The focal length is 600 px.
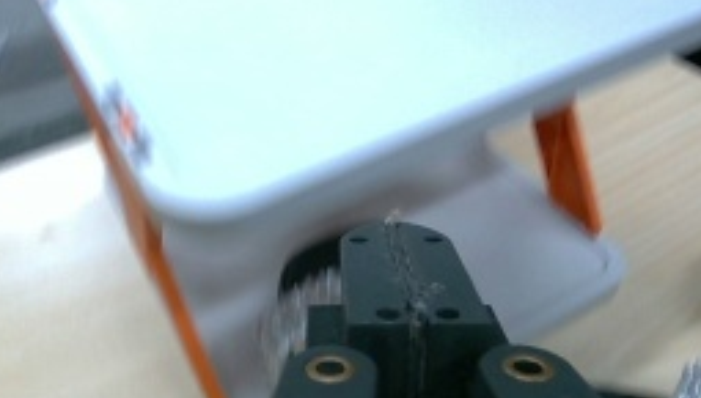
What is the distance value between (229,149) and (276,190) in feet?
0.078

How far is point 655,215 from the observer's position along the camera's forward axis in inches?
15.38

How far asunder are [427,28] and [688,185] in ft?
0.946

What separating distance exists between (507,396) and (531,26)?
178mm

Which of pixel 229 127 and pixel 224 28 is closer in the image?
pixel 229 127

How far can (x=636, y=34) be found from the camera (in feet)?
0.684

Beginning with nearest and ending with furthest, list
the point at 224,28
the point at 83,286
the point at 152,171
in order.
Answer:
the point at 152,171 < the point at 224,28 < the point at 83,286

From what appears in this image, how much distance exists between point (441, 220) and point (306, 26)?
0.188m

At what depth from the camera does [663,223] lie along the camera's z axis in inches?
15.16

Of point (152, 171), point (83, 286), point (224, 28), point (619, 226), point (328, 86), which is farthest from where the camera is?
point (619, 226)

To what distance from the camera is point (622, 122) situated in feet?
1.522

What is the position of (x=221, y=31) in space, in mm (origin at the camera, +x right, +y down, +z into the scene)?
(-46, -60, 216)

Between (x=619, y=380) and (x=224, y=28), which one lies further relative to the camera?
(x=619, y=380)

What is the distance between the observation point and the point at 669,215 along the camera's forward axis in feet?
1.282

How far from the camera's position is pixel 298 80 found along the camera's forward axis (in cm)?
19.3

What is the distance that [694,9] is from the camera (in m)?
0.220

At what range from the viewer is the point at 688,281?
0.350m

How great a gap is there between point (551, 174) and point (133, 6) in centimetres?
25.7

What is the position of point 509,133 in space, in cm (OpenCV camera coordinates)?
(11.9, -4.9, 45.2)

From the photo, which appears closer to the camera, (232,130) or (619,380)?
(232,130)

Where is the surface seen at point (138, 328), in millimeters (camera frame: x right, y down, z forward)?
(-117, 71, 323)

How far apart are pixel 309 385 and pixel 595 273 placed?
1.020ft

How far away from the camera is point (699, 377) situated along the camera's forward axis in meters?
0.256
